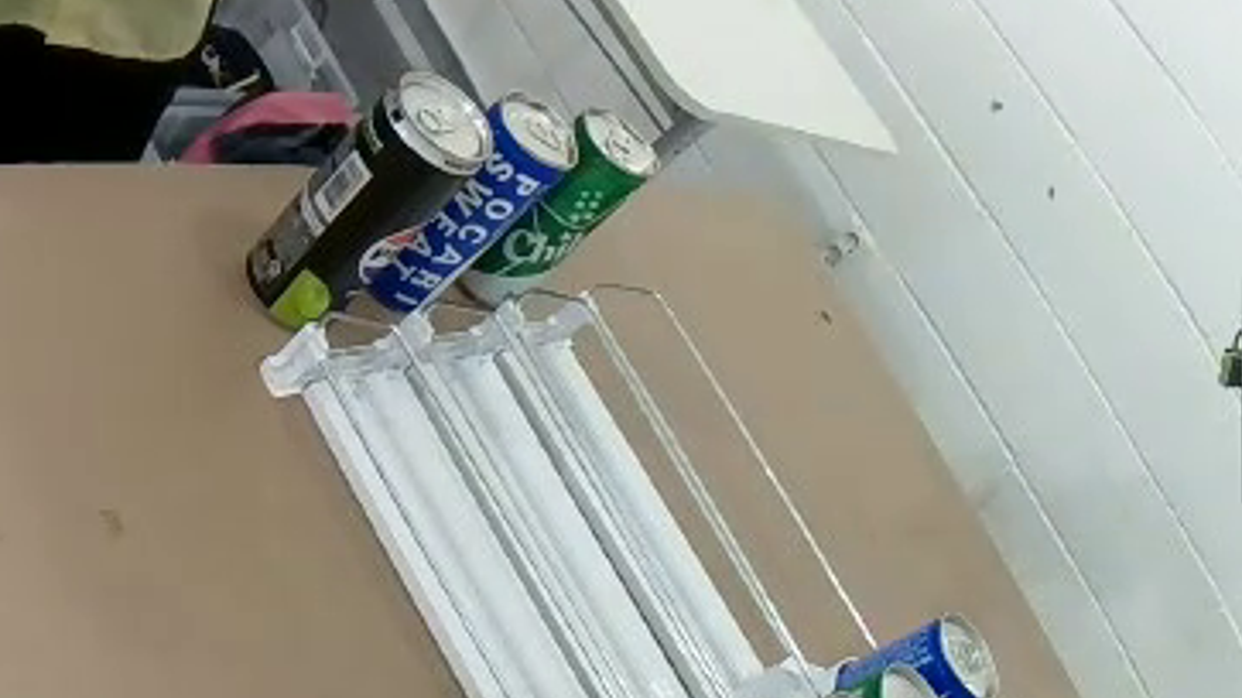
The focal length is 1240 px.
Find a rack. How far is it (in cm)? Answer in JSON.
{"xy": [583, 621], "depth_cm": 63.7}
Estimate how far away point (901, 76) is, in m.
1.990
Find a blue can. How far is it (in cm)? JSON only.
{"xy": [408, 272], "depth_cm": 60.7}
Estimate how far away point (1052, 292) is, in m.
1.925
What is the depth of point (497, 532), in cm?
62.4
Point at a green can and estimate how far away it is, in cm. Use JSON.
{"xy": [621, 159], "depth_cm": 64.9}
